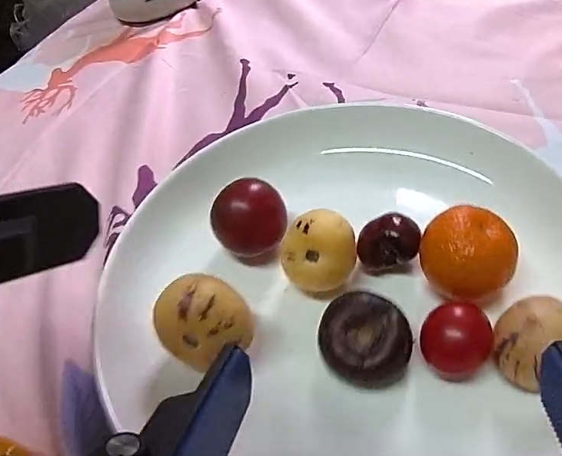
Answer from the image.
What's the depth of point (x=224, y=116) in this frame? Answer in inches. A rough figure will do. roughly 14 in
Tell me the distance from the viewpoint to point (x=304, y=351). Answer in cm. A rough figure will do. roughly 22 cm
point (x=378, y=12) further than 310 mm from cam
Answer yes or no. yes
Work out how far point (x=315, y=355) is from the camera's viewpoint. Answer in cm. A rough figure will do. roughly 22 cm
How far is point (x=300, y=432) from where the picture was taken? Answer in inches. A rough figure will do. roughly 8 in
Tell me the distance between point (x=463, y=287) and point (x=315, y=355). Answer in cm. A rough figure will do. roughly 8 cm
